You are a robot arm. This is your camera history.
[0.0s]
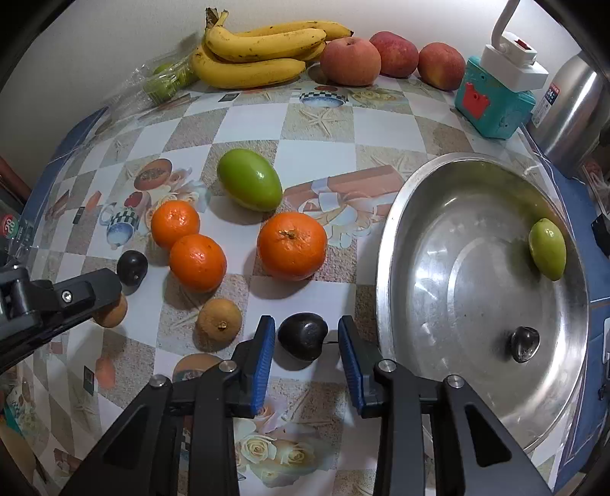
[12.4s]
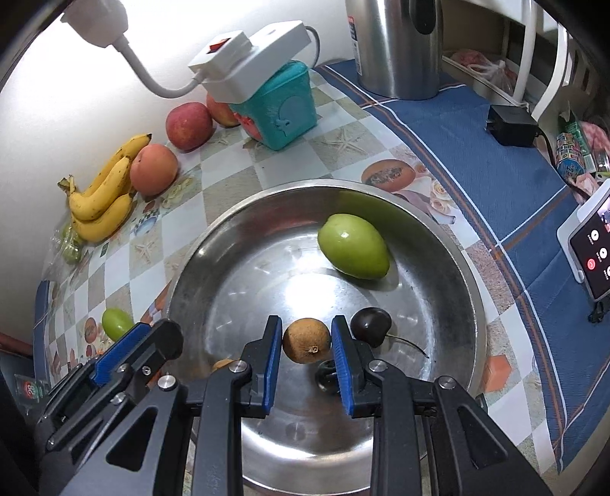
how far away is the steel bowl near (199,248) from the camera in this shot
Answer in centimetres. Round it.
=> Around 18 centimetres.
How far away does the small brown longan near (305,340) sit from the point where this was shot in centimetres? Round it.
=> It's about 11 centimetres away.
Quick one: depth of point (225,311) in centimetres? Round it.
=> Depth: 19 centimetres.
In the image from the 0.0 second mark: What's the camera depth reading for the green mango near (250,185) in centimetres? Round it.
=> Depth: 14 centimetres.
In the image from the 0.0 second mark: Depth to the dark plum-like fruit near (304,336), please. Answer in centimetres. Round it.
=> 12 centimetres, roughly.
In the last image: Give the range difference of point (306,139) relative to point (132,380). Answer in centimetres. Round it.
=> 16 centimetres, approximately.
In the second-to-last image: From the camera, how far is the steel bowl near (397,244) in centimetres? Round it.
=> That's 12 centimetres.
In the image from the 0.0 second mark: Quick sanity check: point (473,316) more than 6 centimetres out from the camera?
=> Yes.
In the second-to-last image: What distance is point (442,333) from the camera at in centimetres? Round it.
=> It's 13 centimetres away.
